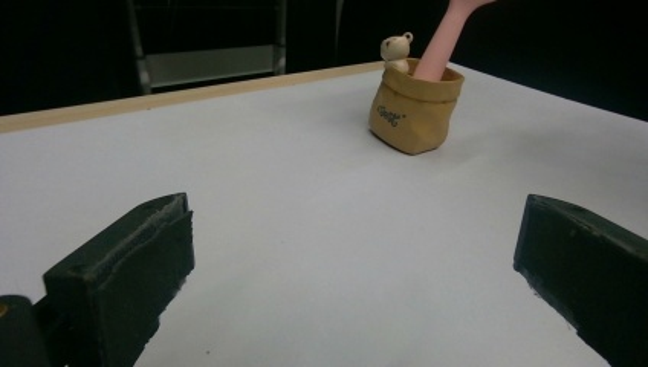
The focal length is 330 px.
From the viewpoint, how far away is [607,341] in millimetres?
63

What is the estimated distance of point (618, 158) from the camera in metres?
0.39

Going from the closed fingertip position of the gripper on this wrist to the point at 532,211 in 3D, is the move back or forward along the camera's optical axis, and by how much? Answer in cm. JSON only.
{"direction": "back", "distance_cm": 3.5}

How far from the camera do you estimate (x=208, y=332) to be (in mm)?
168

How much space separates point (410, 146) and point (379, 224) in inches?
4.51

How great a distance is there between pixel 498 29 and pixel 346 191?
2.376 ft

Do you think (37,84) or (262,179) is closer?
(262,179)

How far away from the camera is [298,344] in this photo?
6.59 inches

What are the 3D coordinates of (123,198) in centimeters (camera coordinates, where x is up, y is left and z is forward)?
(-1.1, 14.8, 24.3)

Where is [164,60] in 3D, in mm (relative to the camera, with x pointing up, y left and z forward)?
(582, 755, 1560)

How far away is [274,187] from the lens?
0.27m

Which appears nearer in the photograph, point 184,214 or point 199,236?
point 184,214

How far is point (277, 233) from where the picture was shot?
231 mm

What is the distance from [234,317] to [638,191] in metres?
0.40

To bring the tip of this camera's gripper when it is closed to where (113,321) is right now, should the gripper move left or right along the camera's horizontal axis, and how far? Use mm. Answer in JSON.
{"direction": "left", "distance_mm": 47}

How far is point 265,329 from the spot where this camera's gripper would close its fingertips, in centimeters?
9.9

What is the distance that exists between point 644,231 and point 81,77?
154.5 cm

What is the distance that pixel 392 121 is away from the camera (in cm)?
33.2

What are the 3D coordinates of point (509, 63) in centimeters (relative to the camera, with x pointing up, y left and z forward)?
(28.0, -43.4, 76.9)

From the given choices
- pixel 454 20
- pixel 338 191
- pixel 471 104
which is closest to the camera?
pixel 338 191

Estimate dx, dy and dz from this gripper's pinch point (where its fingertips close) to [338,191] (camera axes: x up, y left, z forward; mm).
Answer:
(0, -3, 164)

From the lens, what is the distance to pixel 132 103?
42.9cm

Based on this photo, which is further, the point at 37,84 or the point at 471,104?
the point at 37,84

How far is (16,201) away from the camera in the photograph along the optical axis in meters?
0.23

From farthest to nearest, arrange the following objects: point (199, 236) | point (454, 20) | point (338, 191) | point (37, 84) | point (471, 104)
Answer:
point (37, 84) → point (471, 104) → point (454, 20) → point (338, 191) → point (199, 236)

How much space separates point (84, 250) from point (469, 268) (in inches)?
8.68

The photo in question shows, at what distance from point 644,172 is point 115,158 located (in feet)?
1.79
